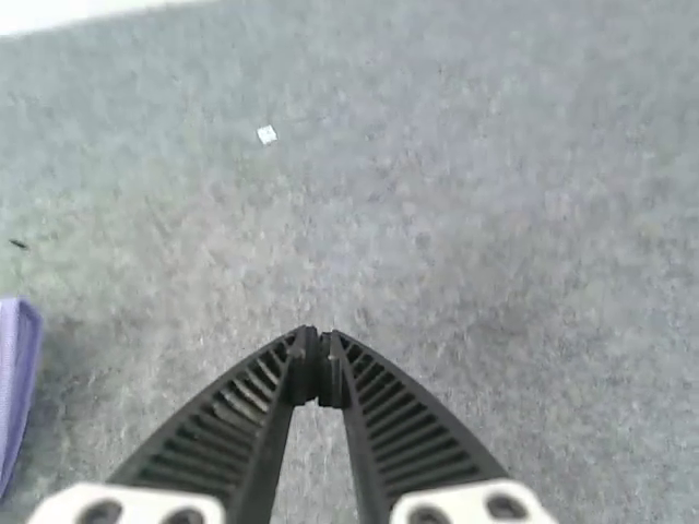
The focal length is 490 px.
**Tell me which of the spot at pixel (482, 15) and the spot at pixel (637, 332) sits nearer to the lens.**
the spot at pixel (637, 332)

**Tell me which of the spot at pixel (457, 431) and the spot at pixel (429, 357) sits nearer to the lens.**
the spot at pixel (457, 431)

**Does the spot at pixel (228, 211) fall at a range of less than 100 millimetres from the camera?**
no

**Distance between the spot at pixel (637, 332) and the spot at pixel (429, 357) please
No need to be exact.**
121 millimetres

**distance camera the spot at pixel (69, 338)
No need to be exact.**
331 millimetres

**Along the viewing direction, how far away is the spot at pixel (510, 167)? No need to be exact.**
354 millimetres

